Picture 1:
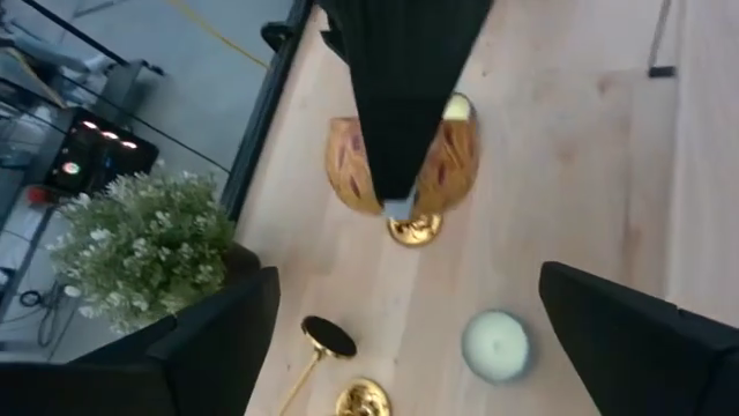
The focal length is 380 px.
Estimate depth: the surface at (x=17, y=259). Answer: 258 centimeters
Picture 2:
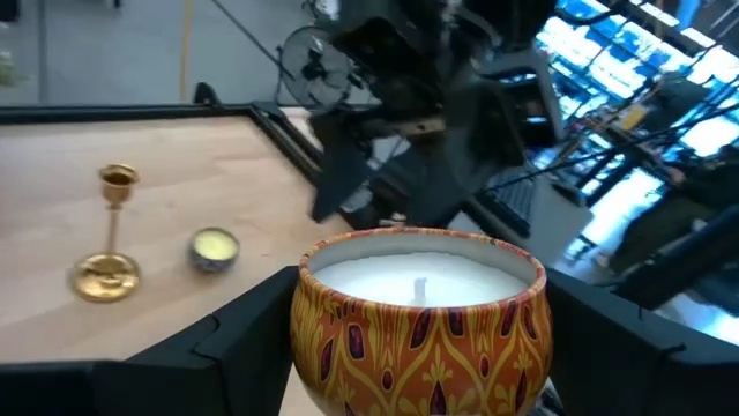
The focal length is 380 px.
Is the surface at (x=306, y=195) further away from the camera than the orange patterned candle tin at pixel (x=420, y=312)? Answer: Yes
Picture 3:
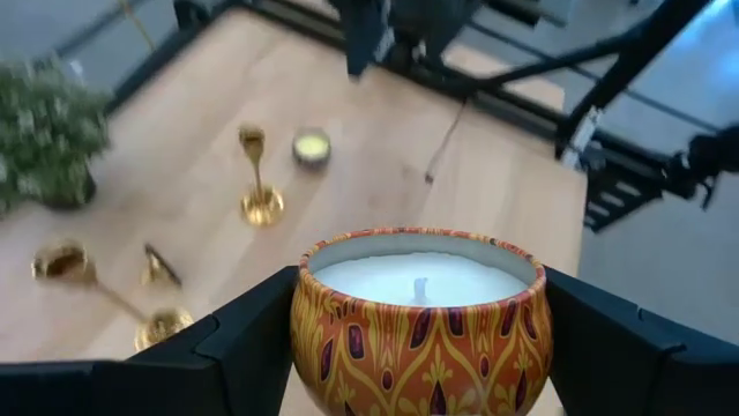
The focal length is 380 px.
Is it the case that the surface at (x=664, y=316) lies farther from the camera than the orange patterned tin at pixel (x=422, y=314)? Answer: Yes
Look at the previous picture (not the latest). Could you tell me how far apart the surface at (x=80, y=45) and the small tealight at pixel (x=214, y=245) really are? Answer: 238 centimeters
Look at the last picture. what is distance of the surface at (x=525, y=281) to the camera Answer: 10 centimeters
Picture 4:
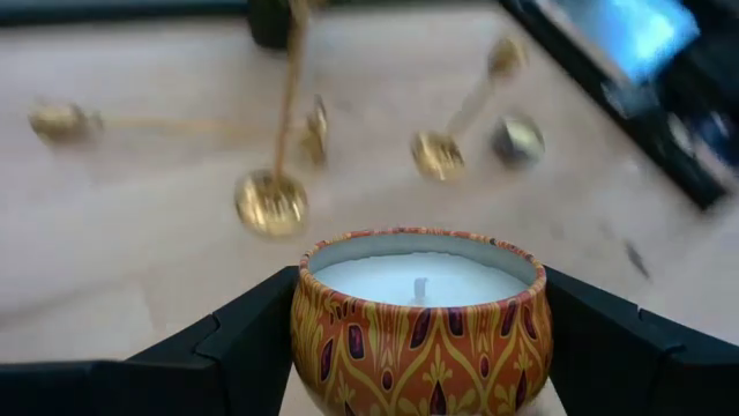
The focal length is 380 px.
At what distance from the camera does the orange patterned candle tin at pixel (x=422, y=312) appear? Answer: 6 centimeters
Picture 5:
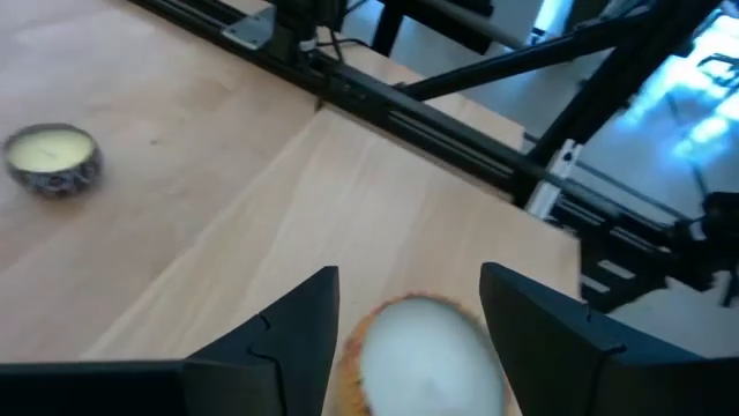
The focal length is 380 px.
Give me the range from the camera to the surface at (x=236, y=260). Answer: 17 centimeters
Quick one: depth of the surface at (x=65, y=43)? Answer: 43 centimeters
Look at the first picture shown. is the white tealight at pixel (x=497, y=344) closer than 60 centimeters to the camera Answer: Yes
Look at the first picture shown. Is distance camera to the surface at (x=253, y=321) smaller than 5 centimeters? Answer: No
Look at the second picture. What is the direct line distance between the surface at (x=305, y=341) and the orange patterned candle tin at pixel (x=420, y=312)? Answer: 3 centimeters
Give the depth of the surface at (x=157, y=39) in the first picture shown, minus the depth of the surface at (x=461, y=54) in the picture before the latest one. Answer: 238 centimeters
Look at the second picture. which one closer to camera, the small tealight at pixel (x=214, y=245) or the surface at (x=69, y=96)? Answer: The small tealight at pixel (x=214, y=245)
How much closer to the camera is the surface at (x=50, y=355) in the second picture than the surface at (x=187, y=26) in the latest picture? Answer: 16 centimeters
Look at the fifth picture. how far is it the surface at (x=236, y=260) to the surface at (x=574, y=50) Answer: 38 centimeters
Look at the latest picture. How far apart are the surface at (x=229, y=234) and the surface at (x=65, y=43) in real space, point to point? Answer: 43 centimeters
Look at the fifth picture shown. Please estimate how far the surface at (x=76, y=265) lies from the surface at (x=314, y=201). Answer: 22 centimeters
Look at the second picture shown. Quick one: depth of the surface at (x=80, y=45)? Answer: 210 centimeters
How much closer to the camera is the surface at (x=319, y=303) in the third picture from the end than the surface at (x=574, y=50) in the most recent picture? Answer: 30 centimeters
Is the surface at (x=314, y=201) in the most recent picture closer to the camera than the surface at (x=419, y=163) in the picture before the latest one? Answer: Yes
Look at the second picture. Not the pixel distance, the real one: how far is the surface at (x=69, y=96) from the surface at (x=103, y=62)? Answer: 43 centimeters
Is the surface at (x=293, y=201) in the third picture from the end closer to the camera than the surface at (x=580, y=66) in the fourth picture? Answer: Yes
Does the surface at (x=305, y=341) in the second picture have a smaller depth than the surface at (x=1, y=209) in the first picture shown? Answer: Yes
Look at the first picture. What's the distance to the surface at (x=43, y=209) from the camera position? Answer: 260 centimeters
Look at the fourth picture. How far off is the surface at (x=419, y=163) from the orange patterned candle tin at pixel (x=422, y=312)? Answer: 40 centimeters
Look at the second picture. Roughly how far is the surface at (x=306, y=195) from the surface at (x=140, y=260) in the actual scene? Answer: 31 centimeters
